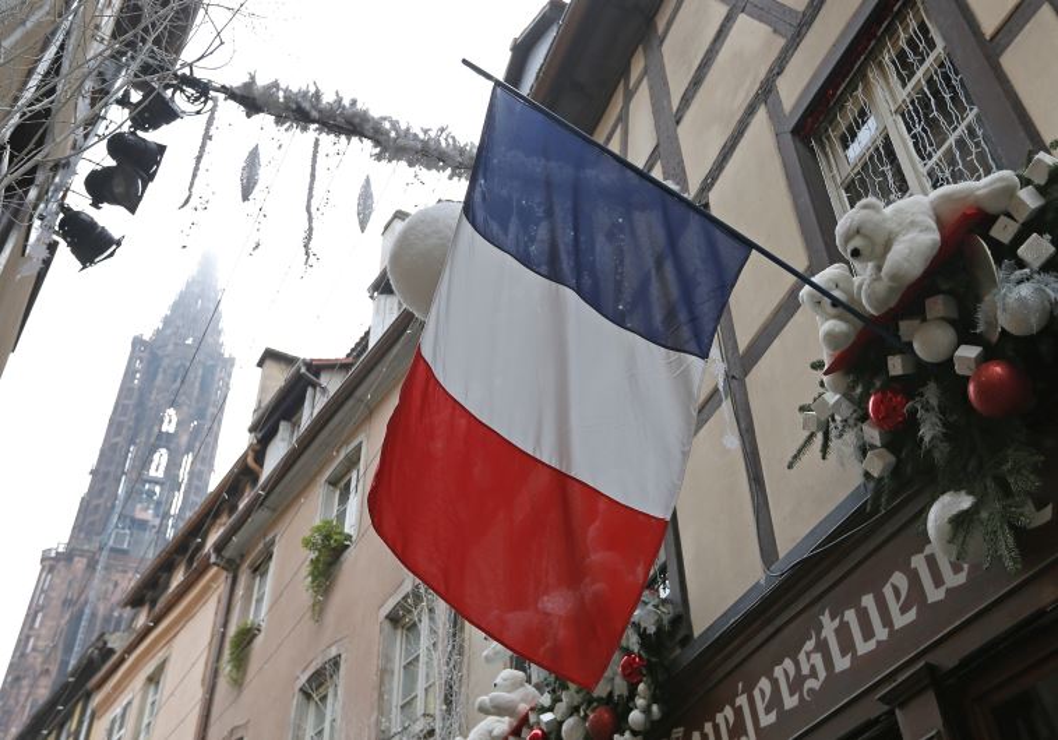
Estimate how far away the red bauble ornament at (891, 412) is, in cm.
374.4
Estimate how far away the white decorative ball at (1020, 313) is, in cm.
328.3
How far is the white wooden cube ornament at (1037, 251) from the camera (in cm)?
334.0
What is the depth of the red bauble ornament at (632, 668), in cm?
549.2
